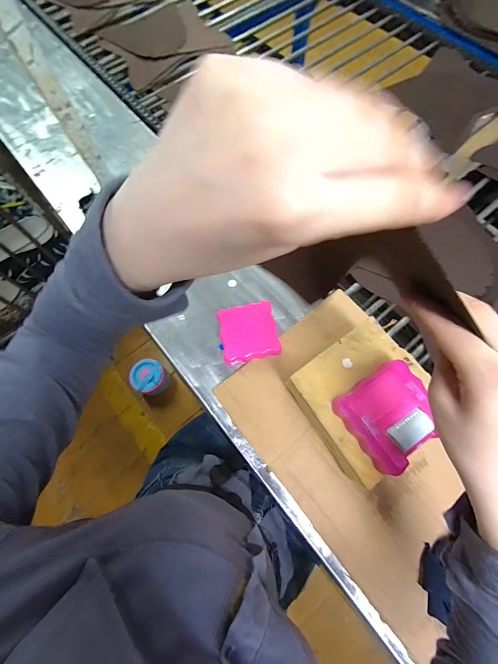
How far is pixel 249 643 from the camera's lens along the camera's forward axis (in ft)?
0.677

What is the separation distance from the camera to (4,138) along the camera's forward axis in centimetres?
69.4

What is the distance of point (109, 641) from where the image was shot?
155mm

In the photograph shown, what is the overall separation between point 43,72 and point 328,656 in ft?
5.272

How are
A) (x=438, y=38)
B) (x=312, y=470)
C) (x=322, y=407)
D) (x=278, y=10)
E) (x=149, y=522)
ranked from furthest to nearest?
(x=278, y=10)
(x=438, y=38)
(x=312, y=470)
(x=322, y=407)
(x=149, y=522)

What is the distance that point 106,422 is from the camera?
1178mm

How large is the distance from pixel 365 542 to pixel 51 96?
2.659ft

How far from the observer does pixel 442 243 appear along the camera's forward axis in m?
0.624

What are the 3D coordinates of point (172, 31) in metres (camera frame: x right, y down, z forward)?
(-0.227, -0.890, 0.856)

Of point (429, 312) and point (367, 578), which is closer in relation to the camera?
point (429, 312)

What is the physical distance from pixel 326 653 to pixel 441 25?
6.351 ft

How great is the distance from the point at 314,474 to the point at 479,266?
521mm

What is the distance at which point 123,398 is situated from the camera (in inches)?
46.81

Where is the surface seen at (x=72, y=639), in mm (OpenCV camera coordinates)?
(-93, 162, 153)

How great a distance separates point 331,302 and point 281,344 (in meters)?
0.127

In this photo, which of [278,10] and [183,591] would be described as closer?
[183,591]

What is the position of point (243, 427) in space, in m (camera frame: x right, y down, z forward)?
(-0.010, 0.164, 0.495)

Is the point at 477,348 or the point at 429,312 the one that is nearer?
the point at 477,348

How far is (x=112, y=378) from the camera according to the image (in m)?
1.195

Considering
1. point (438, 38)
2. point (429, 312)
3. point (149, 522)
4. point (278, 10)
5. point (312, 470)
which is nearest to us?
point (429, 312)

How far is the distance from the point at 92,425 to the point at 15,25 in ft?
3.812

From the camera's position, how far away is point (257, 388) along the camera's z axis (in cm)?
51.2

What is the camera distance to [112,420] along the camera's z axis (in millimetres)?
1181
